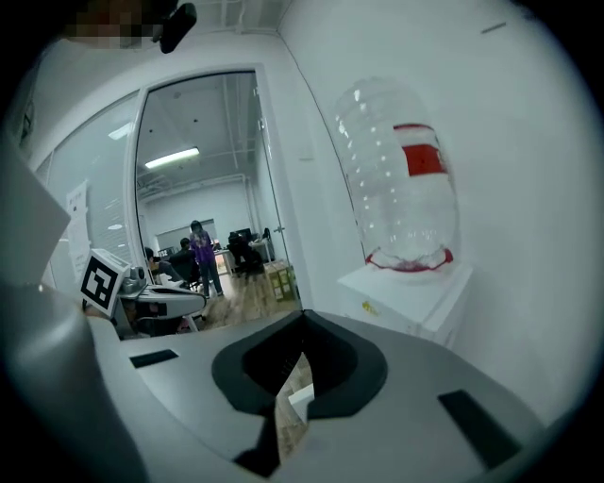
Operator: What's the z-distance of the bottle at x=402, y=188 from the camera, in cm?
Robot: 22.8 cm
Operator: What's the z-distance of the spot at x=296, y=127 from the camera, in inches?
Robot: 31.5 in
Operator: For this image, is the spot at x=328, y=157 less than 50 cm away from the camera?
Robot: No
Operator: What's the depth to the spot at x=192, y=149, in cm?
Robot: 216.6 cm
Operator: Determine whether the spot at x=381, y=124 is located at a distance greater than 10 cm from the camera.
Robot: Yes
